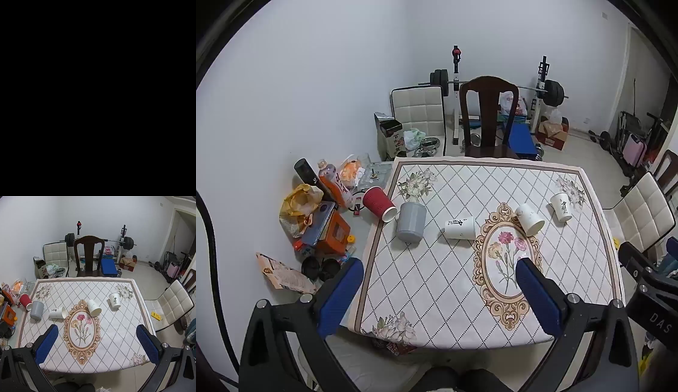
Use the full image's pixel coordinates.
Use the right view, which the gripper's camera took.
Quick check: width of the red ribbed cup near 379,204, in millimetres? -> It measures about 72 mm.
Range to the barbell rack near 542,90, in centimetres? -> That's 146.6 cm.
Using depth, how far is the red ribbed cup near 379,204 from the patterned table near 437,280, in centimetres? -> Close to 28.6 cm.
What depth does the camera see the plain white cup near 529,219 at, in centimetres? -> Its depth is about 48.6 cm.
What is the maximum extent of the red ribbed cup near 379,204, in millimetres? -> Estimated 126 mm.
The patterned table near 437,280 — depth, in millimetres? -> Close to 465 mm.
